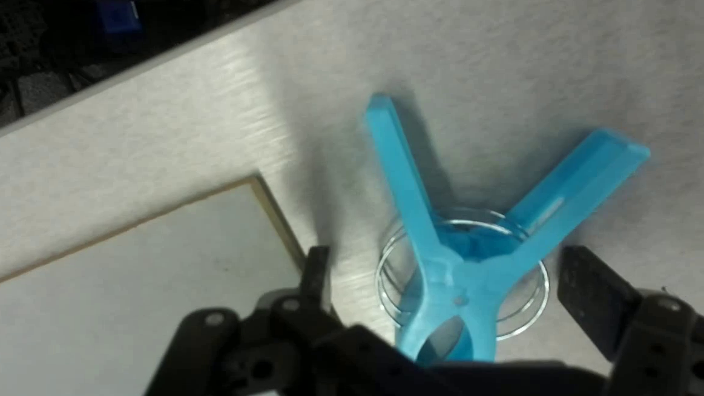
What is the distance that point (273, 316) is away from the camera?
11.1cm

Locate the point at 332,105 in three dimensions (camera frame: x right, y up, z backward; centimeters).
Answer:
(-0.7, 3.1, -14.7)

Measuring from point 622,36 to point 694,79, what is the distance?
28 millimetres

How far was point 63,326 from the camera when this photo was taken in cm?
18.7

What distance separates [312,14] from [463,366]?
0.107m

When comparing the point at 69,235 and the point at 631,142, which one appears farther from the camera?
the point at 69,235

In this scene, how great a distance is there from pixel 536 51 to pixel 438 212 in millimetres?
61

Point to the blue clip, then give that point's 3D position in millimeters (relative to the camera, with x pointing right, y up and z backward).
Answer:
(462, 289), at (38, -32, -152)

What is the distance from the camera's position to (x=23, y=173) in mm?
161

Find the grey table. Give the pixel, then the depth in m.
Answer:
[513, 66], 0.139 m

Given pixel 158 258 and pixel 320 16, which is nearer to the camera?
pixel 320 16

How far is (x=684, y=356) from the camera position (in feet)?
0.288

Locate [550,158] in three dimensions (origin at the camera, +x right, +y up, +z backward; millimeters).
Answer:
(67, 13, -150)

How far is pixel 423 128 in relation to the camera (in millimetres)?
148

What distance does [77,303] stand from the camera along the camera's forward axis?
0.597 ft

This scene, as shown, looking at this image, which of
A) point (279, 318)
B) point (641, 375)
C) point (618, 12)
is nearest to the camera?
point (641, 375)

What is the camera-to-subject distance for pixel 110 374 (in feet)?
0.647

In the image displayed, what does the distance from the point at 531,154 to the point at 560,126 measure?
0.041ft

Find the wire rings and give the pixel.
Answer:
(477, 223)

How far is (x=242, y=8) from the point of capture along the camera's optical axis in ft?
2.726
